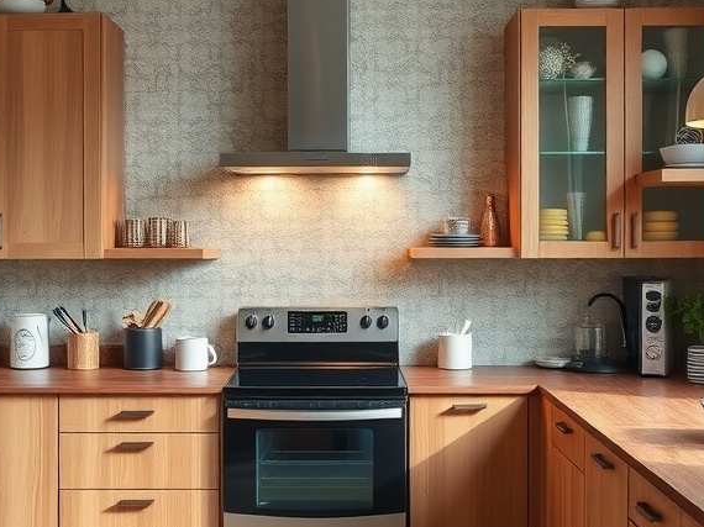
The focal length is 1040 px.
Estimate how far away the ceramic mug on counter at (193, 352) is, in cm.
403.1
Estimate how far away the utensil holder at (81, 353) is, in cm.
405.5
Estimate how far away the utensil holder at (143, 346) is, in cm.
403.5
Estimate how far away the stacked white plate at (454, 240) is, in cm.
394.7
